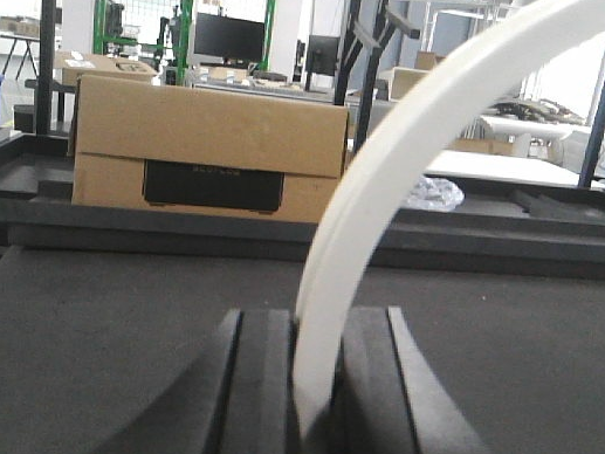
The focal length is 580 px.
Q: Which object has the greater depth, pixel [411, 383] or pixel [432, 321]?
A: pixel [432, 321]
Q: Which is nearer to us in this shot, pixel [338, 163] or the PVC pipe seen at [410, 151]?
A: the PVC pipe seen at [410, 151]
Q: Work out how far pixel [180, 411] is from the camera's viewpoint. Answer in inches.
A: 3.1 in
Q: Checking: how far is pixel [280, 344] from my camera right now? Answer in inches.
A: 3.7 in
Q: Give me the depth of pixel [578, 405]. Answer in inches.
A: 29.6 in
